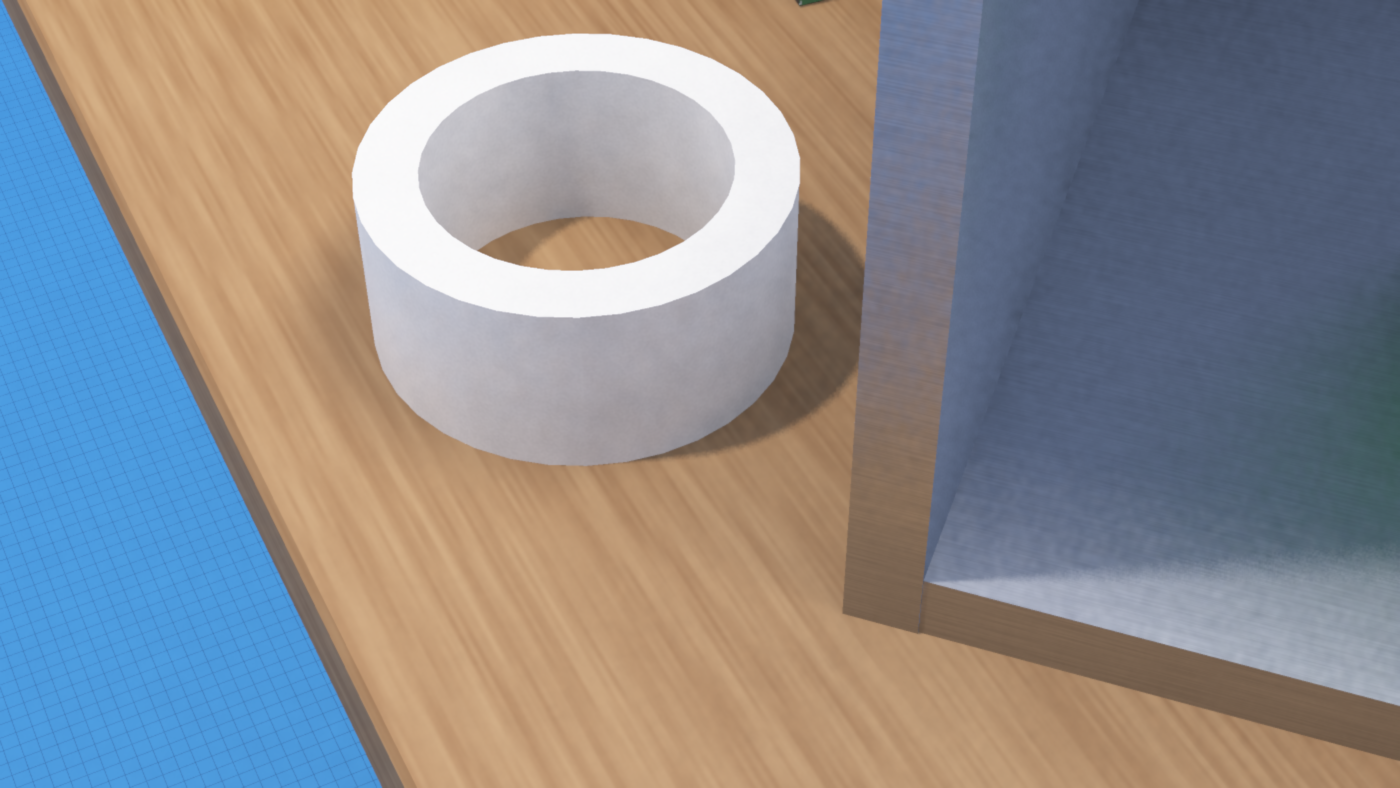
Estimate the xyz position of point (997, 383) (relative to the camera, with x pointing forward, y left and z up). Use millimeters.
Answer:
(524, -70, 2)

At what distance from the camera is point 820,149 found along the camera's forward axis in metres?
0.61

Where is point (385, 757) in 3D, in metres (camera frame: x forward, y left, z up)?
(0.478, 0.067, -0.078)

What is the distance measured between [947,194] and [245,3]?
325 mm

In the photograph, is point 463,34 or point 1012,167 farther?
point 463,34

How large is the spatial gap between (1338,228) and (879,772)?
19.8cm

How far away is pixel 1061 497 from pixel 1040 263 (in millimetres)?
78

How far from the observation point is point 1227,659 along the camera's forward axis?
0.47m

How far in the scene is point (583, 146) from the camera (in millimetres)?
578

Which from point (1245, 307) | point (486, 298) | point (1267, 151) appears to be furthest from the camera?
point (1267, 151)

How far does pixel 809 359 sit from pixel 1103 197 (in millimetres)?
89

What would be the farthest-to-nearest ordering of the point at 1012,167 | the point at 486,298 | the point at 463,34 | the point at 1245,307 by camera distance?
the point at 463,34
the point at 1245,307
the point at 486,298
the point at 1012,167

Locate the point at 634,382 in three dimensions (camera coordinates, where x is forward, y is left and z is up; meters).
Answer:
(0.513, 0.015, 0.003)

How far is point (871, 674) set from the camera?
1.592ft

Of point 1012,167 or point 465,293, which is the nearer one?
point 1012,167

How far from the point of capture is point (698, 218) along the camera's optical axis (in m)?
0.58

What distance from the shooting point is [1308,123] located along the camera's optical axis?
59.4 cm

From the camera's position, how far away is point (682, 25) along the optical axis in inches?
25.83

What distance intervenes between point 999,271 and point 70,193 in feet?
3.94

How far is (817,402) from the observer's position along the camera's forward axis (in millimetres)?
545

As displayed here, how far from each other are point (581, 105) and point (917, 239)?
17.4 centimetres

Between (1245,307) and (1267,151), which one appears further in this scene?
(1267,151)

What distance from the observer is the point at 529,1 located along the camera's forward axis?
665 mm
